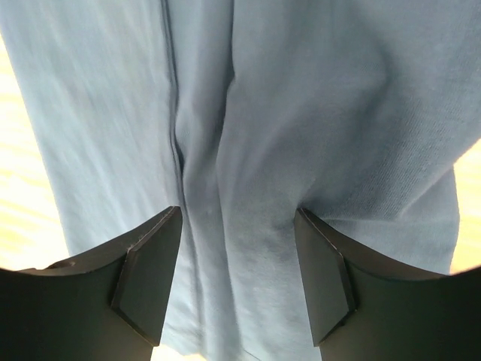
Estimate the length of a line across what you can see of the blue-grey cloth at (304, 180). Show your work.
Physical span: about 22.6 cm
Edge pixels: (50, 180), (454, 180)
Span in the image = 454 - 50 = 404 px
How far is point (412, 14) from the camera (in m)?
0.098
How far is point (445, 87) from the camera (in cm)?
10.2
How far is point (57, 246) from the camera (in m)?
0.225
